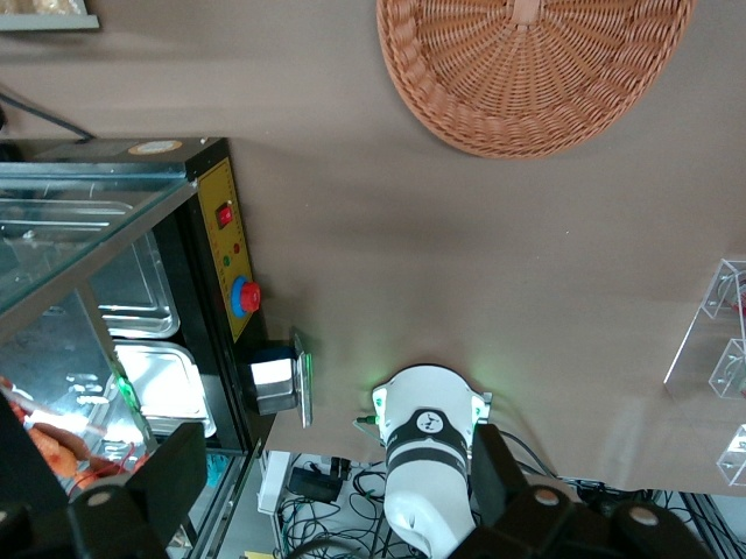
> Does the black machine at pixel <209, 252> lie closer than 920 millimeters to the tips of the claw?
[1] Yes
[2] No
1
